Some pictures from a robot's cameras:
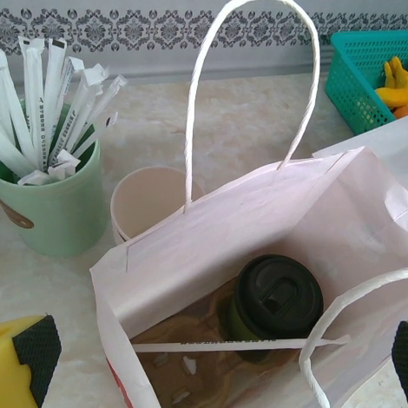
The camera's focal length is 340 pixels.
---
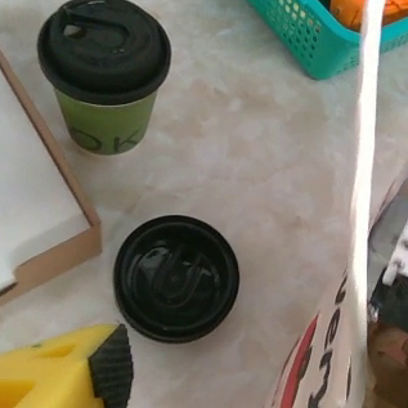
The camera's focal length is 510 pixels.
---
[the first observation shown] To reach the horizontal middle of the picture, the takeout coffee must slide left.
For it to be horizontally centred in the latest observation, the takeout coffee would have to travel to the right.
